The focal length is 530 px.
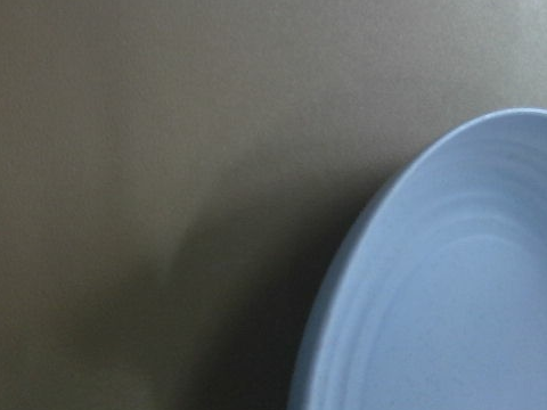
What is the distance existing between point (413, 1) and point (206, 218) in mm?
116

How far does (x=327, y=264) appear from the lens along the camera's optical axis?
18.9 centimetres

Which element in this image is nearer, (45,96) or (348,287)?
(45,96)

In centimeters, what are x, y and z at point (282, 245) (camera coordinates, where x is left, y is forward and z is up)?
(-0.3, 18.0, -1.4)

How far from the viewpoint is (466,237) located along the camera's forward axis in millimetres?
208

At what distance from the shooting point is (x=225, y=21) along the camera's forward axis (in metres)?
0.167

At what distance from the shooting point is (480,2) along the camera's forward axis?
220 millimetres

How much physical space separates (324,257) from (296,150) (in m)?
0.039

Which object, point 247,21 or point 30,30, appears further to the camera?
point 247,21

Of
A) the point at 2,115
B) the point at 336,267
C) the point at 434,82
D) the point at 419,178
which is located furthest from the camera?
the point at 434,82

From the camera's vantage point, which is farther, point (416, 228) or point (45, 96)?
point (416, 228)

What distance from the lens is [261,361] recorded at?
17.9 centimetres

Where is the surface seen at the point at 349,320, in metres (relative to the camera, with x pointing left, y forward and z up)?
(-0.025, 0.179, -0.038)

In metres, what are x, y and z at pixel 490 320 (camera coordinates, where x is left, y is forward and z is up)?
(-0.086, 0.217, -0.046)

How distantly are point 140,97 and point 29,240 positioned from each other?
5.2 cm

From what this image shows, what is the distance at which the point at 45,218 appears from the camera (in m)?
0.145

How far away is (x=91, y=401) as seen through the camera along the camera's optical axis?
0.502 feet

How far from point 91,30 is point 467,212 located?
0.148 m

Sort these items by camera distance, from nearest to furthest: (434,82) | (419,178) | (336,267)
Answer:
(336,267)
(419,178)
(434,82)

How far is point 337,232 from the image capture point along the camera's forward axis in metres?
0.191

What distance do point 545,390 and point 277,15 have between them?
0.190 m

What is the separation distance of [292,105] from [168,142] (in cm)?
4.6

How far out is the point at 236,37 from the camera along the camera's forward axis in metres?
0.169
